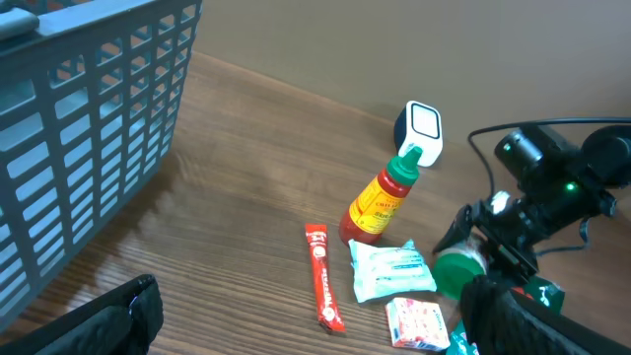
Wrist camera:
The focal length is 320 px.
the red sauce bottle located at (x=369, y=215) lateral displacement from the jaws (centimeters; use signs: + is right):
7.2
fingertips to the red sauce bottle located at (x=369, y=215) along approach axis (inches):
11.9
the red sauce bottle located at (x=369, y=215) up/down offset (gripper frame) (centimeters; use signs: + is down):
16.7
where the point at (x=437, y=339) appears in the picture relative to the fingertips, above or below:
below
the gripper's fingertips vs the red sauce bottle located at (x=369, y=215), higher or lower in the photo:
lower
